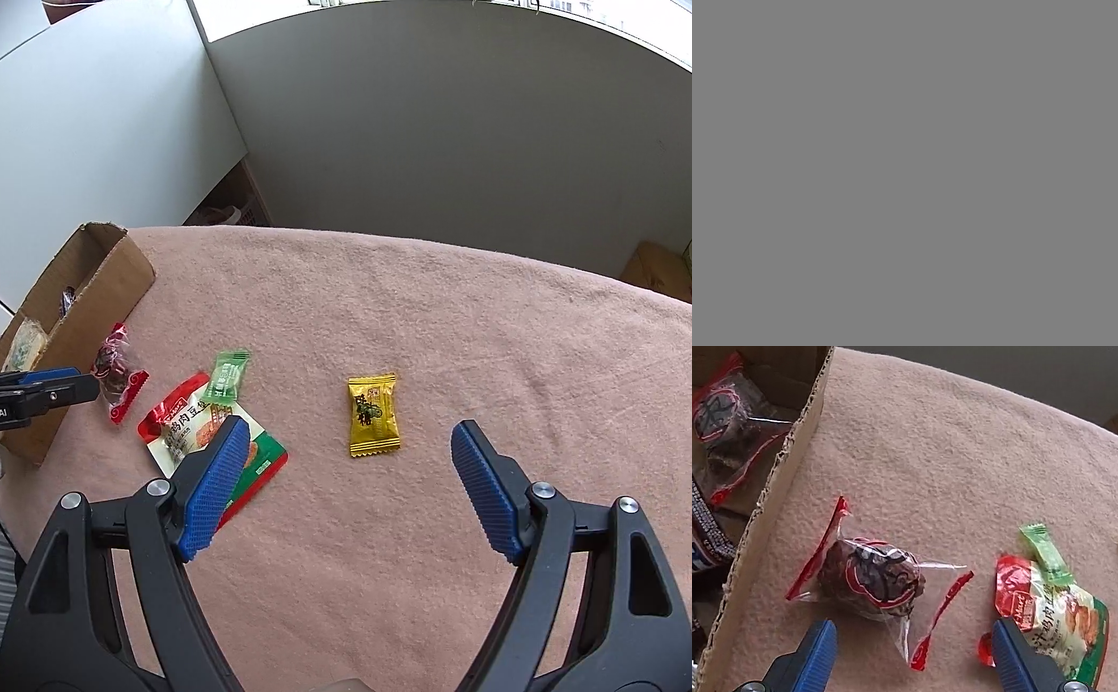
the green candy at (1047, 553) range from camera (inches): 7.7
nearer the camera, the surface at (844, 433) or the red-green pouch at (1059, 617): red-green pouch at (1059, 617)
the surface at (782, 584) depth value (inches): 6.1
